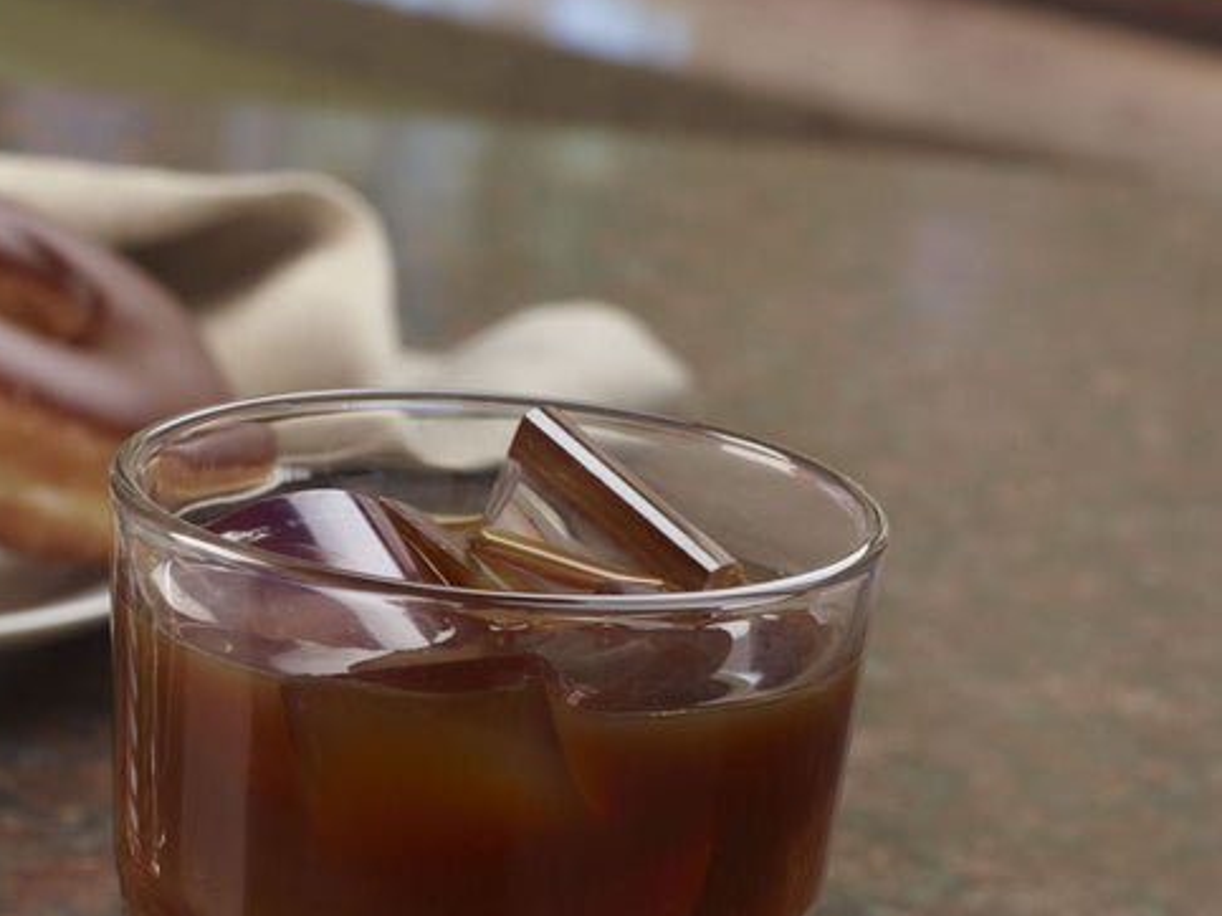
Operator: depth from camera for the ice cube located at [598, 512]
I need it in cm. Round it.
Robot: 45
